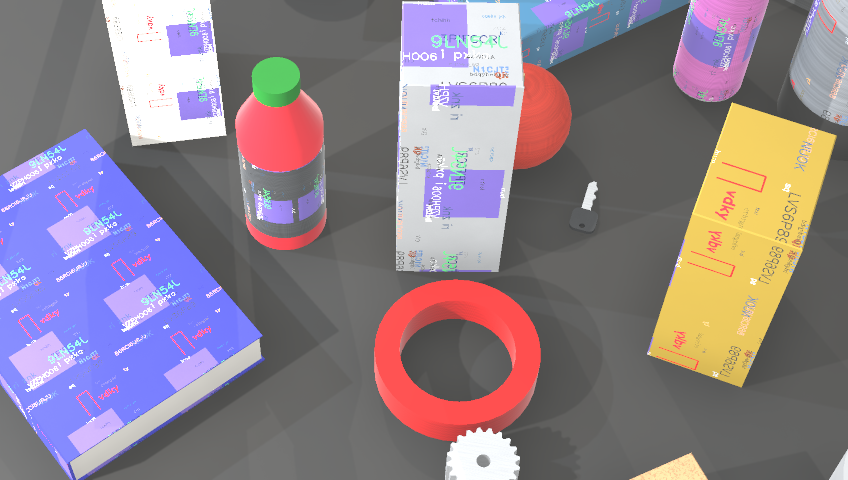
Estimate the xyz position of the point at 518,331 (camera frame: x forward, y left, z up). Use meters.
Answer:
(0.981, -0.062, -0.060)

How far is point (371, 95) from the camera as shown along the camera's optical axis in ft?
3.671

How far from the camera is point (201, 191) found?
1.064m

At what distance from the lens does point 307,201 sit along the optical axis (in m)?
1.000

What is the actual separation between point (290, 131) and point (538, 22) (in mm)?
247

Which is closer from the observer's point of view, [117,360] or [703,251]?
[703,251]

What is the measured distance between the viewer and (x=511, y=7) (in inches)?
35.51

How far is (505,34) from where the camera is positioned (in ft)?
2.919

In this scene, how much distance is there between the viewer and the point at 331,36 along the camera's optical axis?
115.0cm

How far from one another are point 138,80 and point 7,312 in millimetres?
183

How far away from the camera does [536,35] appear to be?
3.594 ft

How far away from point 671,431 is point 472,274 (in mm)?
174

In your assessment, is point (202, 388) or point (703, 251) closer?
point (703, 251)

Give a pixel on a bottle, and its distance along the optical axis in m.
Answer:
(281,158), 0.951 m

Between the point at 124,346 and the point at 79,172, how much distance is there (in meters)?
0.145

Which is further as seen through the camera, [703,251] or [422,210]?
[422,210]

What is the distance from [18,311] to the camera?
0.967m

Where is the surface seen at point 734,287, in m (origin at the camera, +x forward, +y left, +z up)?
(0.905, -0.189, -0.029)
